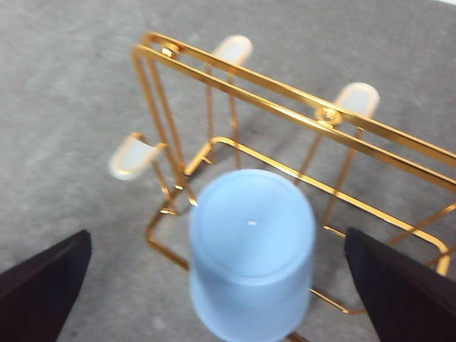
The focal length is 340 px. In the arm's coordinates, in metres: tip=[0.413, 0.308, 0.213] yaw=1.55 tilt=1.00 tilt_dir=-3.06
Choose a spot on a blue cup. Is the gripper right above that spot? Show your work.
Blue cup: at (253, 223)
Going straight down, the gripper lands at: (230, 267)
Error right in the picture ≈ 0.011 m
Error up in the picture ≈ 0.019 m
Picture right, in the arm's axes = (cos(yaw), sin(yaw)) = (cos(1.55), sin(1.55)) = (0.021, 1.000)
Picture up, in the arm's axes = (-sin(yaw), cos(yaw)) = (-1.000, 0.021)
Move = error right × picture right + error up × picture up = 0.011 × (0.021, 1.000) + 0.019 × (-1.000, 0.021) = (-0.019, 0.011) m
New position = tip + move = (0.413, 0.308) + (-0.019, 0.011) = (0.394, 0.319) m
Distance to move = √((-0.019)² + 0.011²) = 0.022 m
Lined up (within 0.02 m)? 0.022 ≥ 0.02, so no
